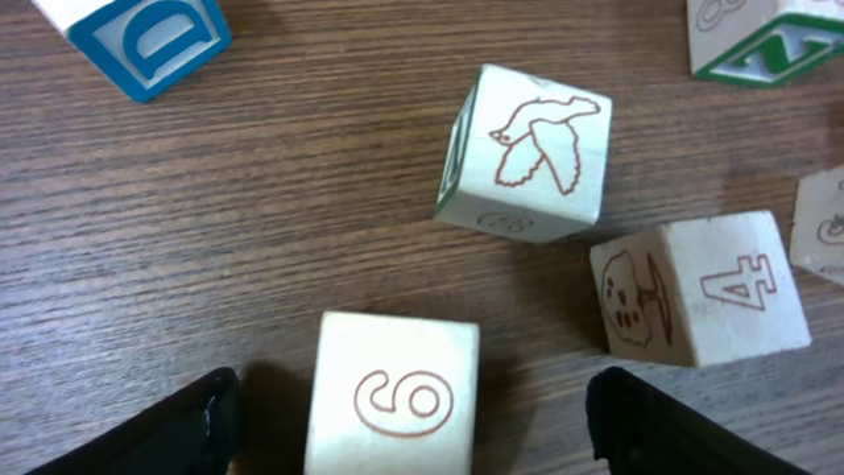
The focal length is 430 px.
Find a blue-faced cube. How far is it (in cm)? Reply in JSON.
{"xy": [148, 40], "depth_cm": 9.7}
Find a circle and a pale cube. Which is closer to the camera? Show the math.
Circle: at (505, 223), depth ~ 10.4 cm
Pale cube: at (397, 363), depth ~ 8.0 cm
Depths: 8.0 < 10.4
Closer: pale cube
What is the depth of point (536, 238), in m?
0.11
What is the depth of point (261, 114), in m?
0.12
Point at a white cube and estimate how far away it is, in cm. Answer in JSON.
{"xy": [525, 164], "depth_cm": 9.0}
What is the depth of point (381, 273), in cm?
11.2
